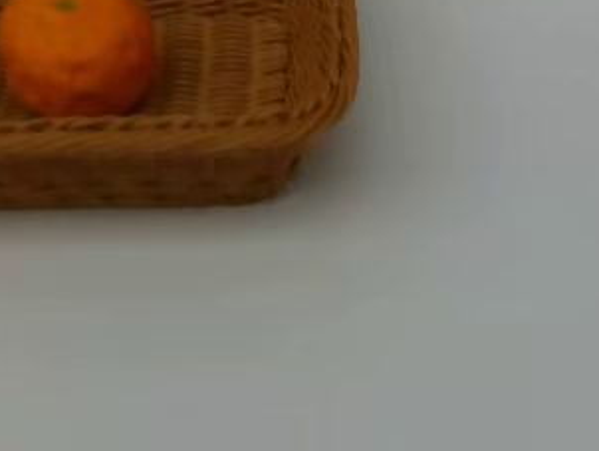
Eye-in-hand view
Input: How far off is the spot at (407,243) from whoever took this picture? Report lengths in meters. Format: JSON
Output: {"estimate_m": 0.540}
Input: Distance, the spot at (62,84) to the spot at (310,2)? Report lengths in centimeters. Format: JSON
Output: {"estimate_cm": 13.8}
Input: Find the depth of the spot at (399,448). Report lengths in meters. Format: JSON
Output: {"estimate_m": 0.459}
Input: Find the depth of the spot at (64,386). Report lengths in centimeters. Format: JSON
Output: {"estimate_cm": 48.7}
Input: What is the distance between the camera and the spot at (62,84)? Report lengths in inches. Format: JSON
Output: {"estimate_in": 21.8}
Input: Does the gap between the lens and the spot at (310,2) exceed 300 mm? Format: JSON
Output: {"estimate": true}
